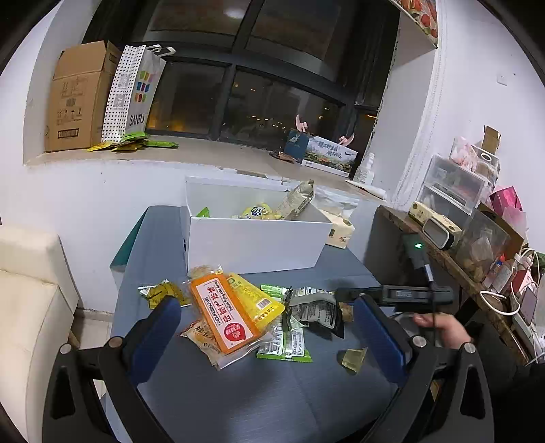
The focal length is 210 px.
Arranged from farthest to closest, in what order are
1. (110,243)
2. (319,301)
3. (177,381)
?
(110,243) > (319,301) > (177,381)

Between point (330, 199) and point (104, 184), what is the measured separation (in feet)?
2.061

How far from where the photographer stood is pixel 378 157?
85.7 centimetres

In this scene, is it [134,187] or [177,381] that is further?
[134,187]

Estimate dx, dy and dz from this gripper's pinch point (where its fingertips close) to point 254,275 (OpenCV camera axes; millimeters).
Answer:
(-28, 40, 265)

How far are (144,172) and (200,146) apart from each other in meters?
0.349

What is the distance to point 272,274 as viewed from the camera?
41.1cm

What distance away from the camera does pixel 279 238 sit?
1.223 ft

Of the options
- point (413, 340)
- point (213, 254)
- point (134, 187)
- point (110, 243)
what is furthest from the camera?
point (110, 243)

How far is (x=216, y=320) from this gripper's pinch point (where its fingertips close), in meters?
0.154

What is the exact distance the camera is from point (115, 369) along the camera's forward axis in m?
0.046

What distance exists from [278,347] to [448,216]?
93.9 cm

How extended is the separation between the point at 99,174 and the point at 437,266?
1051 millimetres

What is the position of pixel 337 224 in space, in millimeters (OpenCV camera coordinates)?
(183, -31, 545)

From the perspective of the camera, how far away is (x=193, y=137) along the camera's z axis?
0.907m

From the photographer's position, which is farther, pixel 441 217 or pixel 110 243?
pixel 441 217

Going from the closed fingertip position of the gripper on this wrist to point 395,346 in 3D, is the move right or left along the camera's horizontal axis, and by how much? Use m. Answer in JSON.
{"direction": "right", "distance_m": 0.051}

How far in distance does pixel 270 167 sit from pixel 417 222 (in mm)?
652

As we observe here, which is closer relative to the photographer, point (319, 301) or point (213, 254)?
point (319, 301)

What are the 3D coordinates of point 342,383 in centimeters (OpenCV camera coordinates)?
(10.5, 21.2, 23.2)

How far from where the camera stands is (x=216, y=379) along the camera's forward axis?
0.205m

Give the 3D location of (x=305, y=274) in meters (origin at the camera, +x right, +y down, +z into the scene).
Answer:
(0.078, 0.082, 0.440)

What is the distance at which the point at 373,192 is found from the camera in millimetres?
838

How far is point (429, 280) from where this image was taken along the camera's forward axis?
0.659ft

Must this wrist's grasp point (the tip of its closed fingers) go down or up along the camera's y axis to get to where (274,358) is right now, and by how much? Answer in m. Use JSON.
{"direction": "down", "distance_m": 0.128}

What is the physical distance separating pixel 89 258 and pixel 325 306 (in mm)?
739

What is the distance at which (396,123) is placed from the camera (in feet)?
2.405
